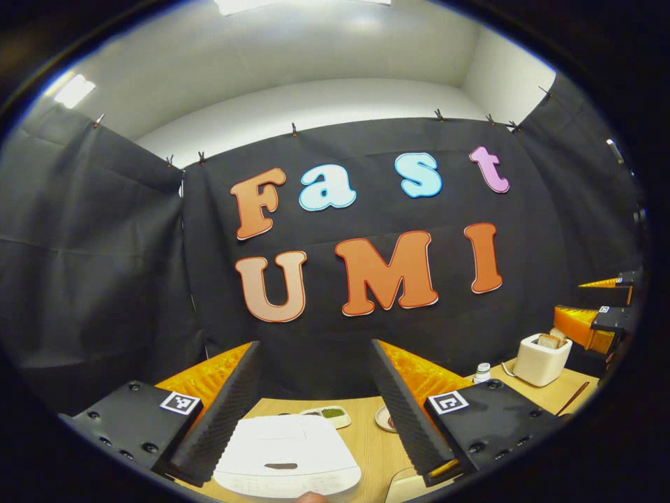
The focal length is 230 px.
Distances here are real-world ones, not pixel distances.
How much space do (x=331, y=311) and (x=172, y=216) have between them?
0.90 m

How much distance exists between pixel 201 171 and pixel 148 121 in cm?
128.1

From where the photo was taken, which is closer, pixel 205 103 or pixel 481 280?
pixel 481 280

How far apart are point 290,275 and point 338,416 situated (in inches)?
23.01

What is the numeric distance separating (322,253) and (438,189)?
21.43 inches

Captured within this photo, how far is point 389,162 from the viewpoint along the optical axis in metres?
0.83

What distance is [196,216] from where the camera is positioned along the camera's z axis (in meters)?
0.94

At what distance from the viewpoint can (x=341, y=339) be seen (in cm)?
75.0

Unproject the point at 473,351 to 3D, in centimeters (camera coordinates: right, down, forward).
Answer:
(50.0, 39.3, 60.1)

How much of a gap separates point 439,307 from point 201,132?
5.560 ft

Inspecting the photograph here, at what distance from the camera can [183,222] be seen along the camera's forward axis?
932 millimetres

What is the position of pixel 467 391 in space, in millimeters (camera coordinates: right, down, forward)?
(61, 69, 66)

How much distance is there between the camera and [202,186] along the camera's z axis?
37.95 inches

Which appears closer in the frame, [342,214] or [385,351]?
[385,351]

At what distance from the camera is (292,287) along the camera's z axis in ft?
2.63

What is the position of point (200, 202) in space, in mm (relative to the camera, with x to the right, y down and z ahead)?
(-670, -282, 952)

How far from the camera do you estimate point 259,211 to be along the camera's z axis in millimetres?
880

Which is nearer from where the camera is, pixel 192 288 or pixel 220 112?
pixel 192 288

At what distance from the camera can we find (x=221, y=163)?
0.95 metres

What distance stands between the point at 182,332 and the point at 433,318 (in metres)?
1.01

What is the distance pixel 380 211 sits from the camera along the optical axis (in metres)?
0.81

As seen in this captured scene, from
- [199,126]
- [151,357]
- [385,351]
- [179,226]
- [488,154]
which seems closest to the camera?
[385,351]

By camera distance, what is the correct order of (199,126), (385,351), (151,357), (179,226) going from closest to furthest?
(385,351) < (151,357) < (179,226) < (199,126)
